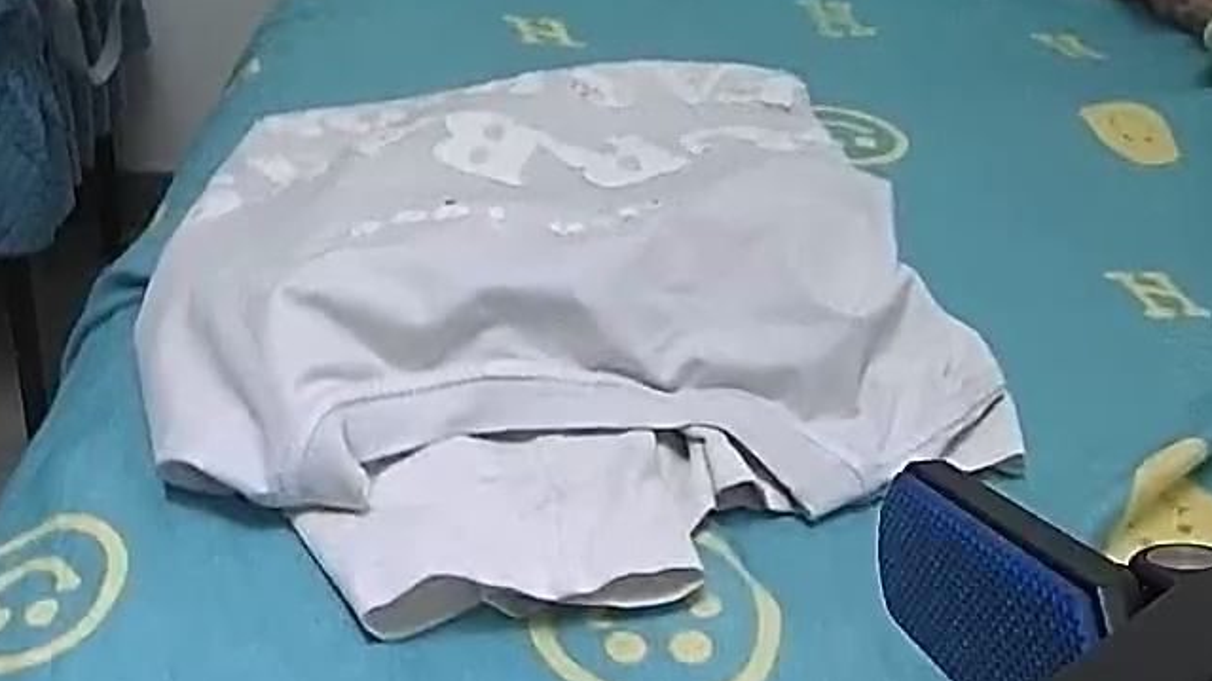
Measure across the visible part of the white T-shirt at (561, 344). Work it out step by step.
Physical size ≈ 28.1 cm
Endpoints: (147, 415), (925, 283)
Size in pixels = √((925 - 147)² + (415 - 283)²) = 789 px
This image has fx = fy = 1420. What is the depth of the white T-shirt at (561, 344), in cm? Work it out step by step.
Depth = focal length · physical size / size in pixels = 1420 · 28.1 / 789 = 50.6 cm
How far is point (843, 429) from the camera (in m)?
0.455
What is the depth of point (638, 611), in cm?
39.6
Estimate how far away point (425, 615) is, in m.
0.390
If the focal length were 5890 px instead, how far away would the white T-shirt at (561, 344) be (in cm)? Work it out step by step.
Depth = focal length · physical size / size in pixels = 5890 · 28.1 / 789 = 209.8 cm
